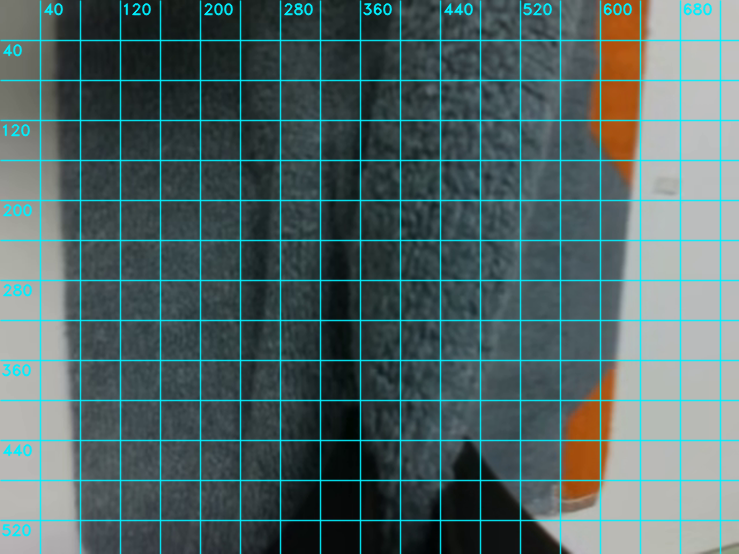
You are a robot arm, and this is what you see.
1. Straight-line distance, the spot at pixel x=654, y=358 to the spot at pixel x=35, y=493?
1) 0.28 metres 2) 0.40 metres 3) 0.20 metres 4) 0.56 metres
3) 0.20 metres
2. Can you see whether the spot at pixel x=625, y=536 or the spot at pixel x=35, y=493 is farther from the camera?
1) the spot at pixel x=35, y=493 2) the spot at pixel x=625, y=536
2) the spot at pixel x=625, y=536
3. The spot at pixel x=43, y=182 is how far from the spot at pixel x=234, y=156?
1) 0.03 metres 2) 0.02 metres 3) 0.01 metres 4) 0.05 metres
4) 0.05 metres
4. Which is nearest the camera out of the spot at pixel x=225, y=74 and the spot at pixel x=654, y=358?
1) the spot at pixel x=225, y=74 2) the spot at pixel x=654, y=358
1) the spot at pixel x=225, y=74
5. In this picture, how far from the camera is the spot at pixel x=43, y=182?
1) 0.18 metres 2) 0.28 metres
1) 0.18 metres
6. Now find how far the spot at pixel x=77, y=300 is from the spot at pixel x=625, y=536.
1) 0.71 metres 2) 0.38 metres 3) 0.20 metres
3) 0.20 metres
